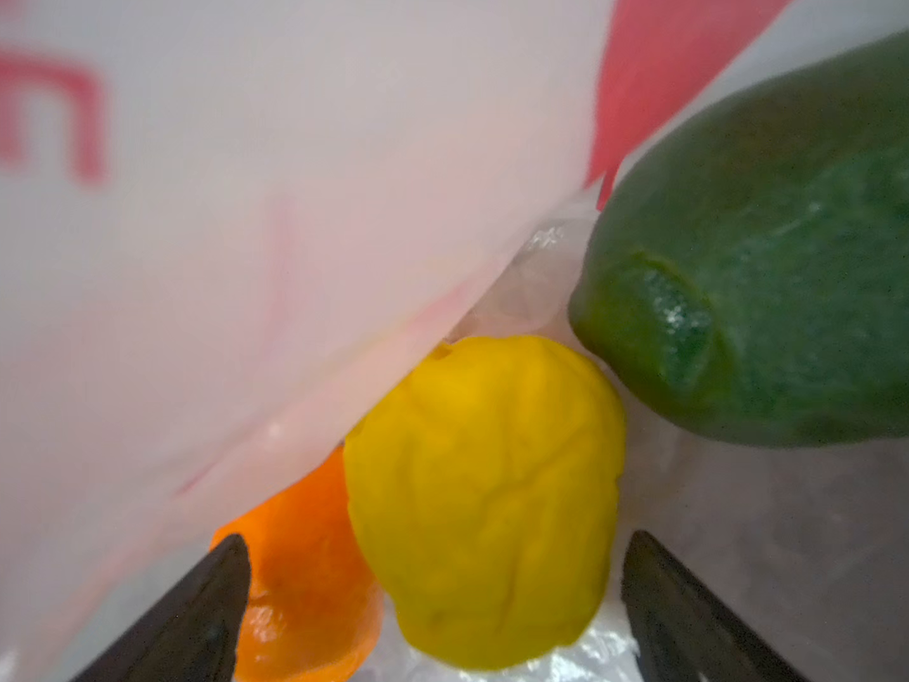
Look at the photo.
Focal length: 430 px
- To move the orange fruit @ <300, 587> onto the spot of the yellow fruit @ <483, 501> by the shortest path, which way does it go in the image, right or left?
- Right.
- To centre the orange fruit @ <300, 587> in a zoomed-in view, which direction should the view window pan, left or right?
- Left.
